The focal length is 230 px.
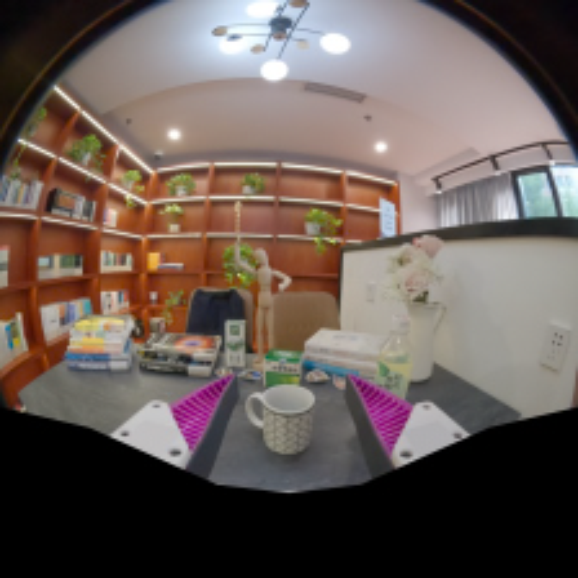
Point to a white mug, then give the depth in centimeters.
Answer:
[282, 416], 26.4 centimeters

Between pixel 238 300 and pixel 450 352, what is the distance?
38.26 inches

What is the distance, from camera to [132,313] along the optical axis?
234.3 centimetres

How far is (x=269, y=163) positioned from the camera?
232.5 cm

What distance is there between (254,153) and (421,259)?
251.6 centimetres

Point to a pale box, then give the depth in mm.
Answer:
[341, 352], 543 mm

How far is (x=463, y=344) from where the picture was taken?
462mm

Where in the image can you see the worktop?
[104, 398]

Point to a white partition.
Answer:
(491, 310)

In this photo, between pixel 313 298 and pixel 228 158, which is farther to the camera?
pixel 228 158

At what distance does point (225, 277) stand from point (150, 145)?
1892 millimetres

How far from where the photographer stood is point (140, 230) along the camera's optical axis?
7.902ft

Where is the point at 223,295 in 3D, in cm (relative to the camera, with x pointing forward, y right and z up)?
(118.2, -36.3, -4.2)

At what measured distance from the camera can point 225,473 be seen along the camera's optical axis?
21.5cm

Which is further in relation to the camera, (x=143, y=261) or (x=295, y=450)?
(x=143, y=261)

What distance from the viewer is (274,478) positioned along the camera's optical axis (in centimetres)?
21.8

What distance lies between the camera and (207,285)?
253.3 centimetres

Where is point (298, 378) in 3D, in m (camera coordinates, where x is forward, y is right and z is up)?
(0.473, 0.017, -0.200)

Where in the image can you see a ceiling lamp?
(272, 37)

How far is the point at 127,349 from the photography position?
1.690ft

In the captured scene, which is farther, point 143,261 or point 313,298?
point 143,261

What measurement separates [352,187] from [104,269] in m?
3.11
